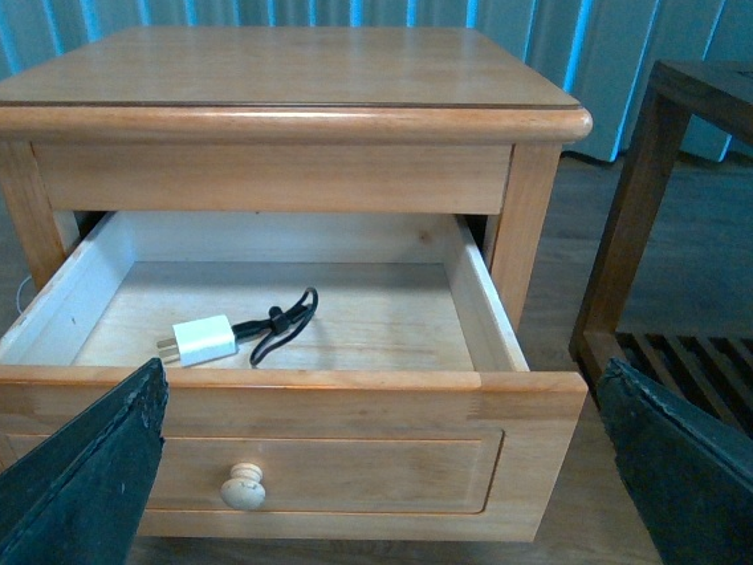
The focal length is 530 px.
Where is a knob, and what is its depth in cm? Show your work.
Position in the image: (241, 492)
Edge pixels: (242, 463), (242, 509)
Size in pixels = 509 - 463 = 46 px
Actual size ≈ 2.4 cm
Distance from the camera = focal length · actual size / size in pixels = 530 · 2.4 / 46 = 27.7 cm
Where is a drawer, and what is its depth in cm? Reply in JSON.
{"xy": [401, 422], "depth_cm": 28.3}
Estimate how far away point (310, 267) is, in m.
0.547
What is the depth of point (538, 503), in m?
0.321
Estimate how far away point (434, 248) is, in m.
0.543
